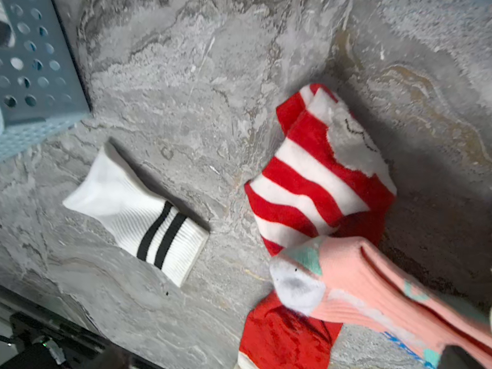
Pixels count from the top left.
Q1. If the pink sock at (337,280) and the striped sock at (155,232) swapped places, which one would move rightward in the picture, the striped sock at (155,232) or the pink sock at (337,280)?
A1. the striped sock

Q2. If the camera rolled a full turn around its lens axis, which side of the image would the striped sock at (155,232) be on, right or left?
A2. left

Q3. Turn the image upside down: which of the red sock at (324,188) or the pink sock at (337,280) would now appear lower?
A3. the red sock

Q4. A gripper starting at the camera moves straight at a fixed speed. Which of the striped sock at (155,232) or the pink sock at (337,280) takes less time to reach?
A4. the pink sock

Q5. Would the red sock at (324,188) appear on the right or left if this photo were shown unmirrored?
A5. right

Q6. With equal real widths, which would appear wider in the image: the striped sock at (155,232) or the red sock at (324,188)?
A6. the red sock

